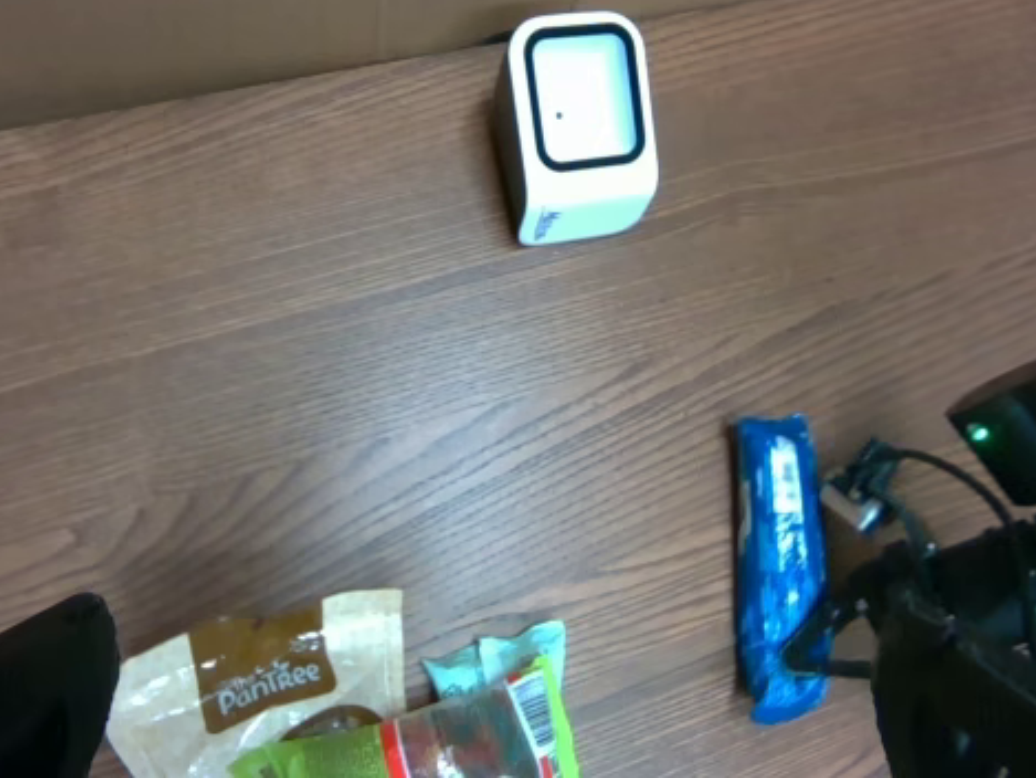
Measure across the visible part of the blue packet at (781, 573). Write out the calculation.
Real size ~ 18.9 cm
Opposite edges: (780, 421), (783, 721)
Apparent size = sqrt((783 - 780)**2 + (721 - 421)**2) = 300 px
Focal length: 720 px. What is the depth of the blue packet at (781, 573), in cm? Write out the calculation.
Depth = focal length * real size / apparent size = 720 * 18.9 / 300 = 45.4 cm
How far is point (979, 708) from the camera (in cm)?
6.7
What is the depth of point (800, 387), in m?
0.51
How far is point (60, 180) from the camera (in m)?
0.45
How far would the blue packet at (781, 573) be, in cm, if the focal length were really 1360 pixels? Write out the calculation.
Depth = focal length * real size / apparent size = 1360 * 18.9 / 300 = 85.7 cm
